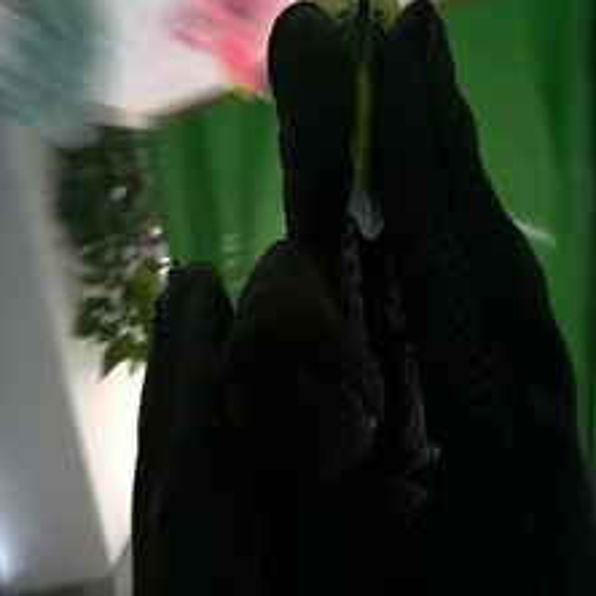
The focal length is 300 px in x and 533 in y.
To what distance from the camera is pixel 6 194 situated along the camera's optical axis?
7.369 ft

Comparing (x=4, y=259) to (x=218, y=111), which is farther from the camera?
(x=4, y=259)

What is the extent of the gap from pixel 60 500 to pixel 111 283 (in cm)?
110.7

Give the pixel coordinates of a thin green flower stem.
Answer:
[361,124]

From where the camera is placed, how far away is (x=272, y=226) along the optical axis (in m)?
1.34

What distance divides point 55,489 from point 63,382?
55.6 cm

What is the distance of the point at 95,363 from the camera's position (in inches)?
107.87

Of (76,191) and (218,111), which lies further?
(76,191)

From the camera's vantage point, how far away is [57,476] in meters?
2.55

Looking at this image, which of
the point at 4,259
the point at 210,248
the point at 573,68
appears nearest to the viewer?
the point at 573,68

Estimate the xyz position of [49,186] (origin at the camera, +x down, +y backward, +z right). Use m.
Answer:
(-0.508, -2.448, -2.008)

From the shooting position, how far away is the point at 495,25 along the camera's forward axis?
1.03 m

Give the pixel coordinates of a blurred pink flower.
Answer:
(240, 38)

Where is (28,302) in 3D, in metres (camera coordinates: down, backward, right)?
(0.017, -2.353, -2.093)

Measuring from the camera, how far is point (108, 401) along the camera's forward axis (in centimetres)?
284.9

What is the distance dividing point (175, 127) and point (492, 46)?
1245 millimetres

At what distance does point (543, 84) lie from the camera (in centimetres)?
104.4

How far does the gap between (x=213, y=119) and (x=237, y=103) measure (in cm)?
11.6

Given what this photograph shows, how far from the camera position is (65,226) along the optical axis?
2.56m
